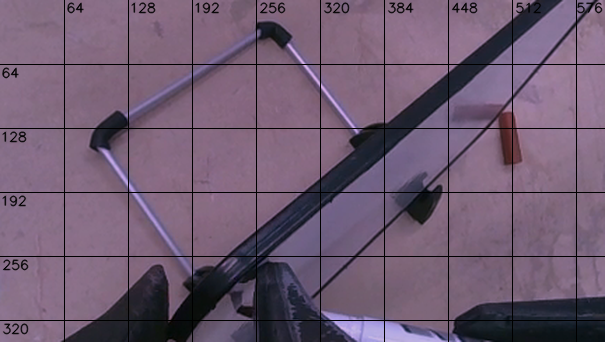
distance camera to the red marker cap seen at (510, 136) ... 471 millimeters.
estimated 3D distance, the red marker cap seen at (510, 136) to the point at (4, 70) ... 357 millimeters.
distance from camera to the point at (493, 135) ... 473 millimeters.
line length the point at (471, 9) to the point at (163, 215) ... 312 millimeters.
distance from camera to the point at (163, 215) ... 344 millimeters.
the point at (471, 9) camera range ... 503 millimeters.
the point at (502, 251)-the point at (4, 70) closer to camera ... The point at (4, 70).
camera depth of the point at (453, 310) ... 413 millimeters.
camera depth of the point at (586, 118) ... 525 millimeters.
